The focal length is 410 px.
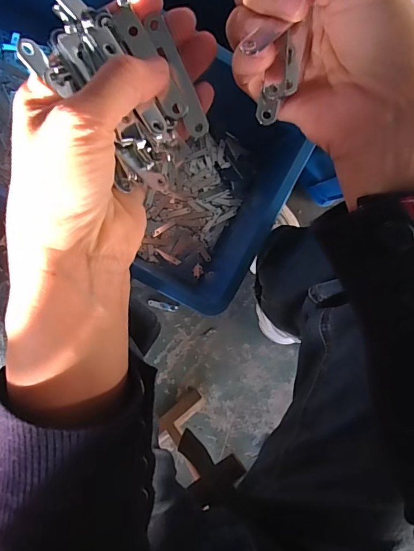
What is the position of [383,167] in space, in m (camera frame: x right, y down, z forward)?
(0.074, -0.045, 0.170)

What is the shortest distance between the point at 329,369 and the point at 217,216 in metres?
0.418

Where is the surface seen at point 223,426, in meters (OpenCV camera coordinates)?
(0.030, 0.279, 0.746)

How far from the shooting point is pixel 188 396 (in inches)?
28.35

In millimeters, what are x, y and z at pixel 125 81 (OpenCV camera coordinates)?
(-31, -74, 156)

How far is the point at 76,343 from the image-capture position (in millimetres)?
169

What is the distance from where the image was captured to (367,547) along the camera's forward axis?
0.327m

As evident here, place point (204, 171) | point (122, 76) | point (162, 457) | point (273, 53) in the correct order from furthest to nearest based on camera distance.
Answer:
point (204, 171) > point (162, 457) > point (273, 53) > point (122, 76)

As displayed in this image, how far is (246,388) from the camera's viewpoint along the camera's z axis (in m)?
0.747

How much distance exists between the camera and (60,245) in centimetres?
15.1

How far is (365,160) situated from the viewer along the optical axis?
0.173 m

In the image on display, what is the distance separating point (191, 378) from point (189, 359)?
3.6cm

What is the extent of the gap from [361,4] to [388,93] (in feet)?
0.113

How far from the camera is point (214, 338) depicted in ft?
2.405

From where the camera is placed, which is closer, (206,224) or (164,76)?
(164,76)

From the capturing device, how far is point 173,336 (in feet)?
2.378

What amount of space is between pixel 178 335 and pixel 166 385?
0.308 feet

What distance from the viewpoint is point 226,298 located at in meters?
0.516

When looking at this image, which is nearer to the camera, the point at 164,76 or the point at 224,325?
the point at 164,76

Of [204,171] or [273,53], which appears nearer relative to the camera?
[273,53]

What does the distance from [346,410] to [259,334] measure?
16.97 inches

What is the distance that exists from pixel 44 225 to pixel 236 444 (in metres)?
0.696

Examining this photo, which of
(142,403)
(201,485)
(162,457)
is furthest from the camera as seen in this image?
(201,485)
